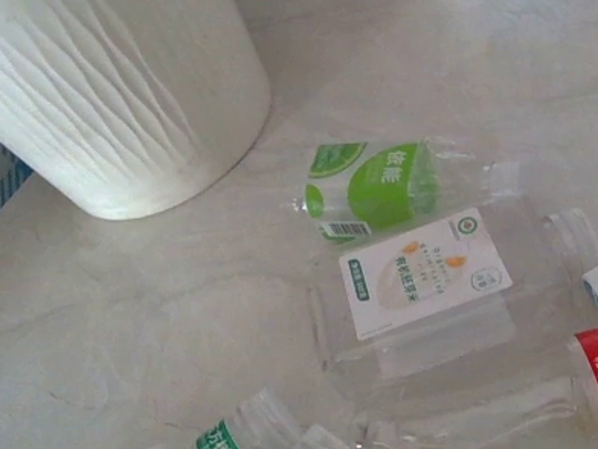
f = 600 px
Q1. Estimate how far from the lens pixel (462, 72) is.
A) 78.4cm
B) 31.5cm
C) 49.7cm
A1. C

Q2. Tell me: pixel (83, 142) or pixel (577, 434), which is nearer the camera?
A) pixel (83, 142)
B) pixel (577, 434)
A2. B

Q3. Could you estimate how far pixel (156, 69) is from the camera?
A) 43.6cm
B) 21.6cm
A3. A

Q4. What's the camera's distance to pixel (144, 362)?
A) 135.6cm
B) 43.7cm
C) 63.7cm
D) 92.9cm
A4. B

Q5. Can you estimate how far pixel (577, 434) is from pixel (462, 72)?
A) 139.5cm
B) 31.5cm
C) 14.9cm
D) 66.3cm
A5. B

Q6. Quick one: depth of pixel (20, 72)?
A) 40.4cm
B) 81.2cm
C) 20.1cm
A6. A

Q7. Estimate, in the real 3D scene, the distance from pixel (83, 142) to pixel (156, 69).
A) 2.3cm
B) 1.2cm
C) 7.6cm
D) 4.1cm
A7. C

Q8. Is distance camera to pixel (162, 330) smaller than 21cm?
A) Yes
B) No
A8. B

